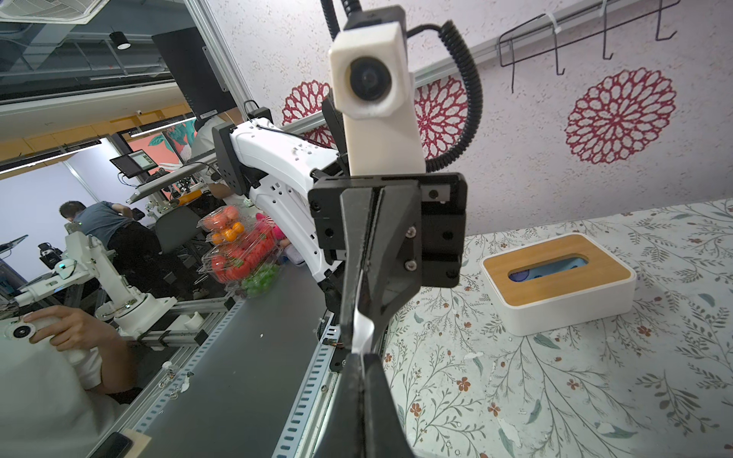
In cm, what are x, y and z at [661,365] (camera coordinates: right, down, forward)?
(36.6, 16.2, 31.4)

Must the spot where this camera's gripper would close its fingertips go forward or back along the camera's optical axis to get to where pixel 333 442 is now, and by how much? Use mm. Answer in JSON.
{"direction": "back", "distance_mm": 36}

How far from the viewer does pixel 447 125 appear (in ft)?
1.977

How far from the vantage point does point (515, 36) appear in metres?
0.468

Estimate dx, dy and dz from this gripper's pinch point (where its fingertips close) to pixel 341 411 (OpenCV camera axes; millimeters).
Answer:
(-7, -5, -28)

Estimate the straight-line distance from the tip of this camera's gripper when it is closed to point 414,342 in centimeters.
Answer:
40.5

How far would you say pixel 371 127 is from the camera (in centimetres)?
15.1

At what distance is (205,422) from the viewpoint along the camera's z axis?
0.484 meters

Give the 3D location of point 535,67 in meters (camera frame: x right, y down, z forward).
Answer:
(0.341, -0.289, 0.506)

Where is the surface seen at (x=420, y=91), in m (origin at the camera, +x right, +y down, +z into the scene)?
(0.130, -0.281, 0.581)

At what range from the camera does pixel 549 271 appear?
415mm

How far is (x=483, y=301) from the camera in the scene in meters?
0.480

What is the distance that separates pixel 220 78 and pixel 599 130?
3.236ft

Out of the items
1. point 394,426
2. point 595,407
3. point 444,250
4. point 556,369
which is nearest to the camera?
point 394,426

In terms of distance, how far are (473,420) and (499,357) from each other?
3.79 inches

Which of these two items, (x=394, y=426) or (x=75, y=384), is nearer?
(x=394, y=426)

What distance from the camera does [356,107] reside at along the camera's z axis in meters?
0.127

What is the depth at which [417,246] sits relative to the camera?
14.8 centimetres

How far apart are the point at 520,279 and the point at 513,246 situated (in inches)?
6.55

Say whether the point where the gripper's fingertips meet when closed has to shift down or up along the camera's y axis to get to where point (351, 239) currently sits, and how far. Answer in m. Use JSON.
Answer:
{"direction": "up", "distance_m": 0.043}

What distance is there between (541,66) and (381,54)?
567 mm

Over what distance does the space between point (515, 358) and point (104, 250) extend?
1.116 metres

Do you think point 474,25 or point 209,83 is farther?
point 209,83

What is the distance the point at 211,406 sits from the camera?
510mm

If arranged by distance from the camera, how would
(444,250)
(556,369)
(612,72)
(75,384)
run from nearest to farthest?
1. (444,250)
2. (556,369)
3. (612,72)
4. (75,384)

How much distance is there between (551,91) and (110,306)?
1300mm

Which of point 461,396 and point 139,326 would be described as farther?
point 139,326
